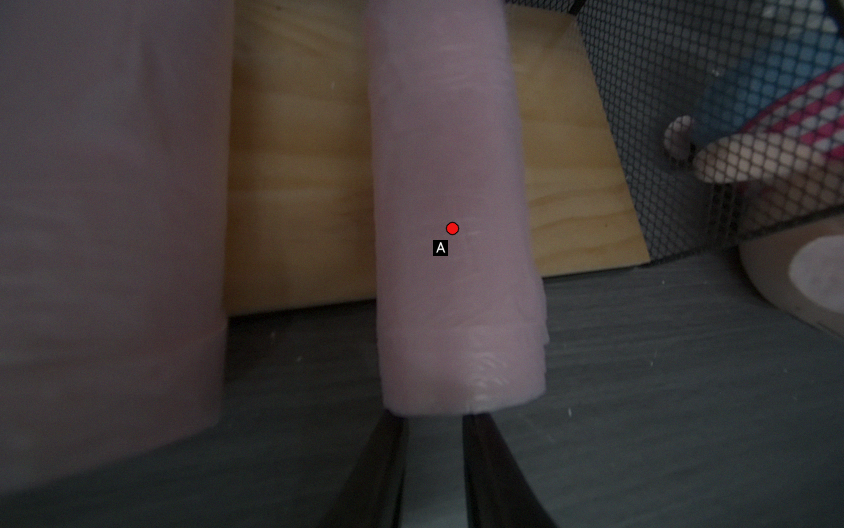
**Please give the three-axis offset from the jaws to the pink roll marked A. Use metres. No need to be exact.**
0.01 m right / 0.06 m up / 0.01 m forward

